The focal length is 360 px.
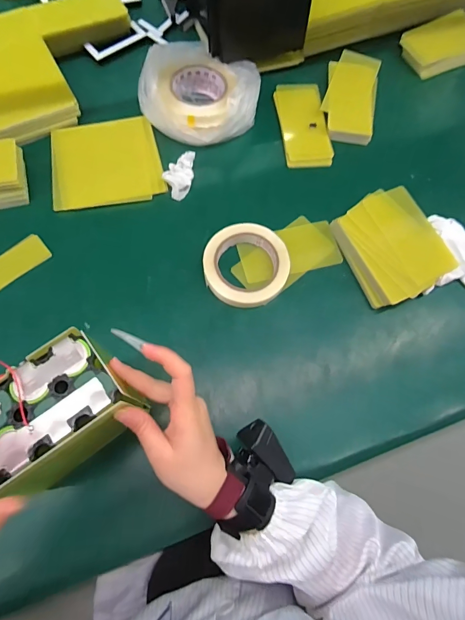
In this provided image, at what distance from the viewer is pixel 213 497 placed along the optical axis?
302mm

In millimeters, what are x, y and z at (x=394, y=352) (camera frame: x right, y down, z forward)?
(205, 54, 450)

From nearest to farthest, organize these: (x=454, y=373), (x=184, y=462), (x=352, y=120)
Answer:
(x=184, y=462) → (x=454, y=373) → (x=352, y=120)

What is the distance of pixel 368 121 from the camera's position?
55.5cm

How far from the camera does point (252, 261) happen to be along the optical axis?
1.617 feet

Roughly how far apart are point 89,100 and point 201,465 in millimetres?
567

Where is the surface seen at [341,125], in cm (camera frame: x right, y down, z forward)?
(16.8, -28.4, 55.0)

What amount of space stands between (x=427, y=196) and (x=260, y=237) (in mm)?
266

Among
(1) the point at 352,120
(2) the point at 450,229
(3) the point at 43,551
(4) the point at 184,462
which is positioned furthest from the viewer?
(1) the point at 352,120

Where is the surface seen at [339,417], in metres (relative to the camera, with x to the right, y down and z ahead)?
(0.128, 0.128, 0.424)

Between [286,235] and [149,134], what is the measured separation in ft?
0.871

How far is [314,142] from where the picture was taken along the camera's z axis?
548 millimetres

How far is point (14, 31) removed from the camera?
0.528m

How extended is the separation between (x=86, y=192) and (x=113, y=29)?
316 millimetres

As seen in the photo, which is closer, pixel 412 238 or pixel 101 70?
pixel 412 238

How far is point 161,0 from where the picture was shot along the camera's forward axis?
621 millimetres

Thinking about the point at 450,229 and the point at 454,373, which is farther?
the point at 450,229

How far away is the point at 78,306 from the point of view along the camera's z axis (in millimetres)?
466

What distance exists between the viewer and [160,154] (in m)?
0.533

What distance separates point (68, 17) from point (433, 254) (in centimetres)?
65.5

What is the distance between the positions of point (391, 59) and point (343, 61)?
0.098 m

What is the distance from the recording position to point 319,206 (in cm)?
52.4

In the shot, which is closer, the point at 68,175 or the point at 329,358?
the point at 329,358
